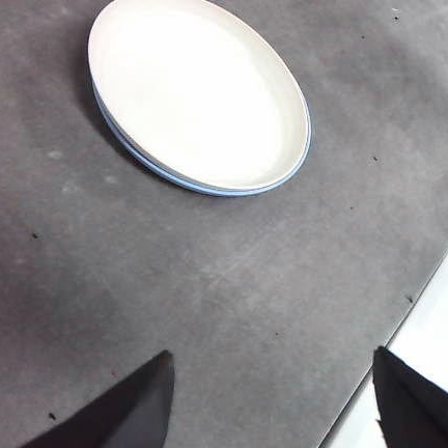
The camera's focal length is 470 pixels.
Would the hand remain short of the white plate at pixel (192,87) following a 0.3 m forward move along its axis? Yes
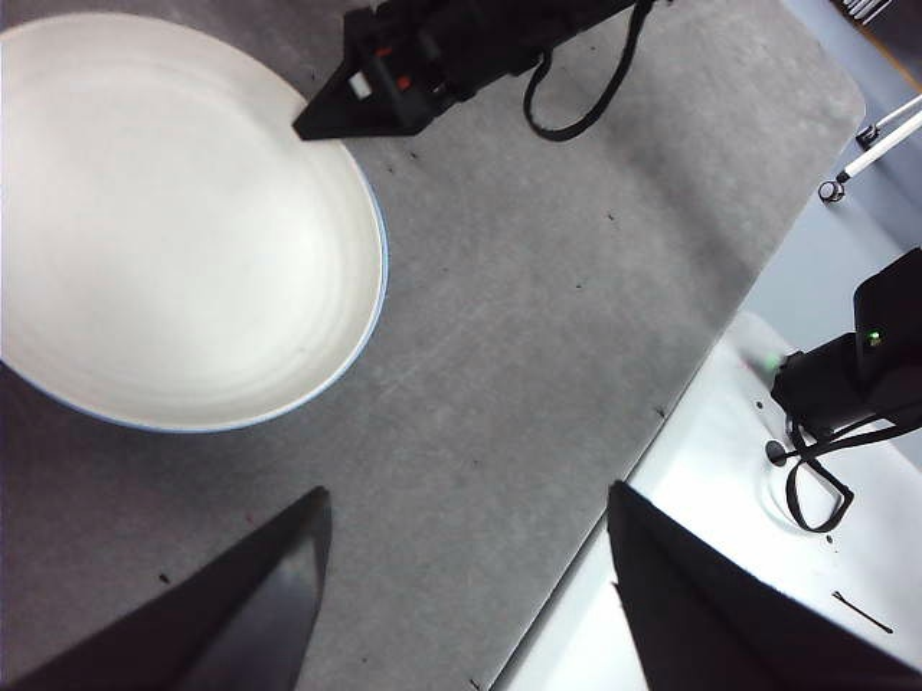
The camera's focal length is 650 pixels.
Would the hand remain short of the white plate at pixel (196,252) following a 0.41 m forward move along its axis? No
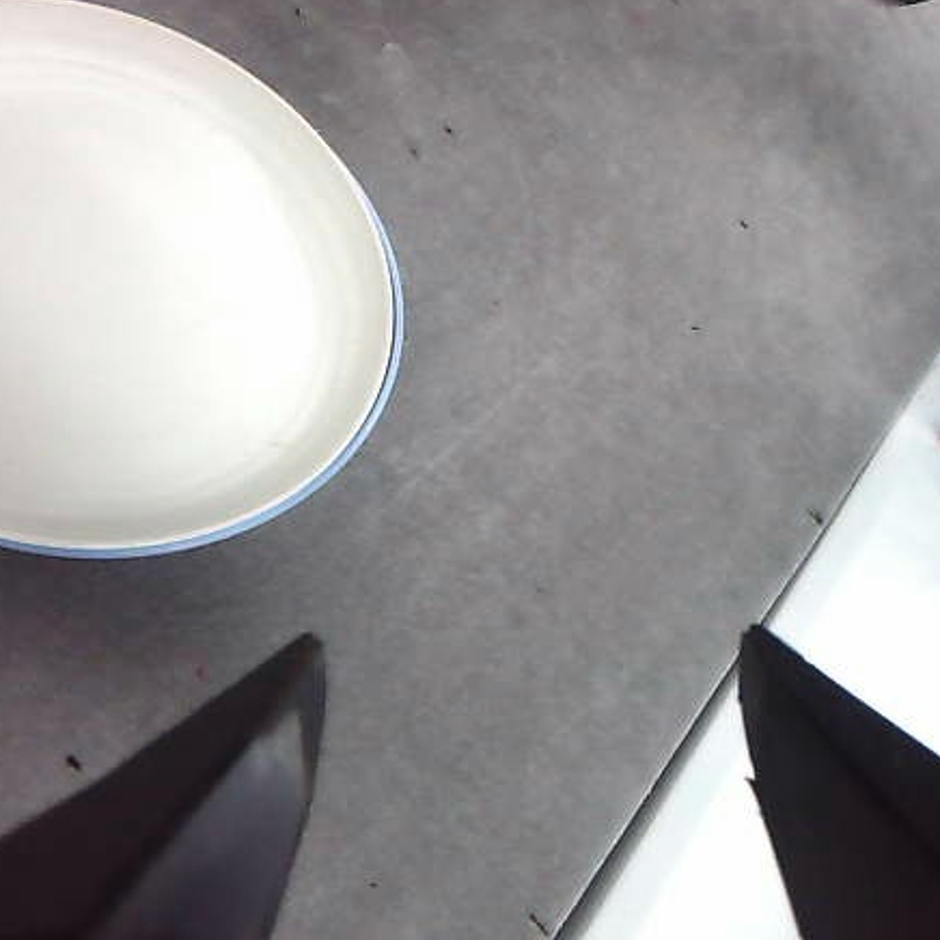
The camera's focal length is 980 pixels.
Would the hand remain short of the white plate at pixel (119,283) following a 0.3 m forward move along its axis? No
